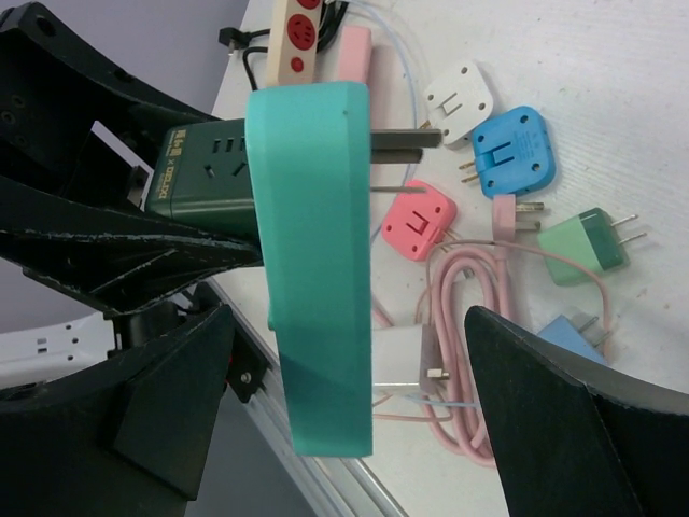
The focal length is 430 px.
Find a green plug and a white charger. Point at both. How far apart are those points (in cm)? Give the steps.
Green plug: pixel (585, 239), depth ~ 27.4 cm
White charger: pixel (458, 97), depth ~ 35.8 cm
Gap in the image plane ~ 14.0 cm
Depth gap = 35.8 - 27.4 = 8.4 cm
Distance = sqrt(gap in the image plane**2 + depth gap**2) = sqrt(14.0**2 + 8.4**2) = 16.3 cm
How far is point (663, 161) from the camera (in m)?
0.271
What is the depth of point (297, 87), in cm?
10.6
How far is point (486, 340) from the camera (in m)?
0.129
